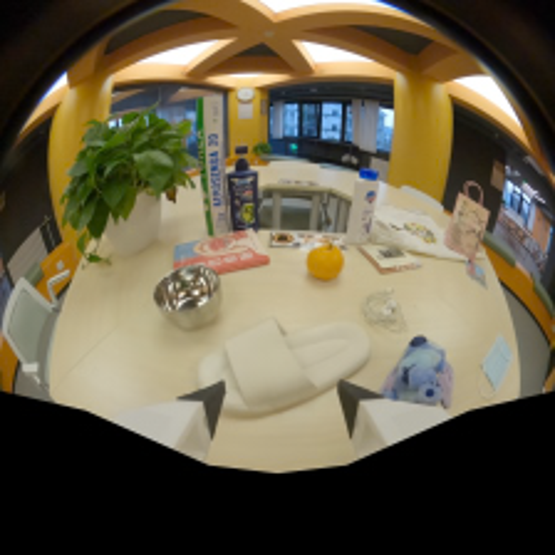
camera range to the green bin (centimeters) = Not found.
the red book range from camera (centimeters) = 48.3
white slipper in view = Yes.
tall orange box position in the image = Tall orange box not visible.
